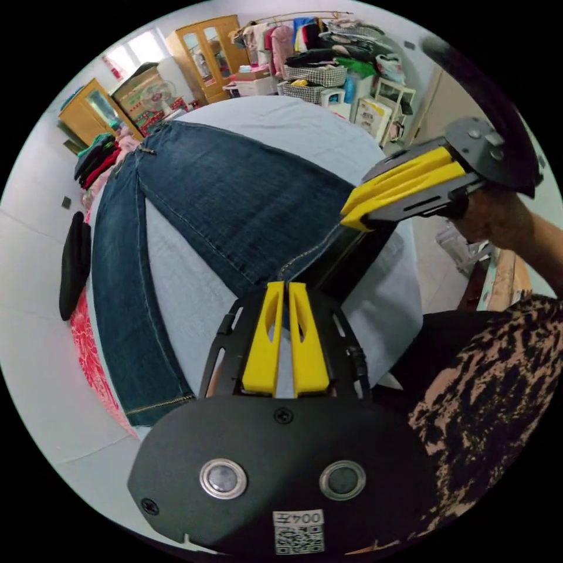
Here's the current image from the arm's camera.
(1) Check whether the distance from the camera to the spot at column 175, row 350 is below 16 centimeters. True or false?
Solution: false
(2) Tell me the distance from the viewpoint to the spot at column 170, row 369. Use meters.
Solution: 0.301 meters
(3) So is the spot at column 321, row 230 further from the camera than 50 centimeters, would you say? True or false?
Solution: false
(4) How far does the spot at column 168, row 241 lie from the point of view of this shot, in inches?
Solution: 14.5 inches
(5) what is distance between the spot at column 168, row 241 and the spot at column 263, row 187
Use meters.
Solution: 0.287 meters
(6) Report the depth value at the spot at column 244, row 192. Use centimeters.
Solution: 36.2 centimeters
